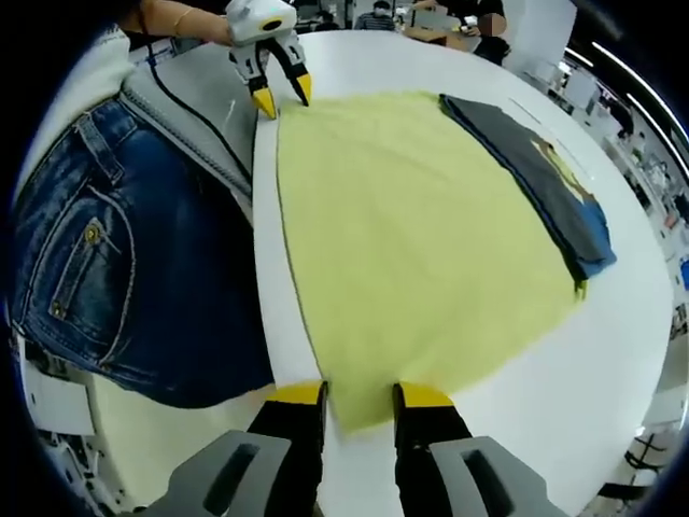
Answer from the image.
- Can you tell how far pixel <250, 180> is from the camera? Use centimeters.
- about 19.6 cm
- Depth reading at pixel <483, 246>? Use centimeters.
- about 15.1 cm
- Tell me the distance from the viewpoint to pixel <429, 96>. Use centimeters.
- about 26.2 cm
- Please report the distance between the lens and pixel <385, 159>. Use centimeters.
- about 18.9 cm
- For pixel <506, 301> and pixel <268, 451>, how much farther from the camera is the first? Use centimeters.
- about 8.3 cm
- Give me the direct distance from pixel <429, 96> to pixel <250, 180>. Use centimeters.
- about 29.5 cm
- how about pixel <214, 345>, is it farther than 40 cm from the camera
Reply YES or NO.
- NO
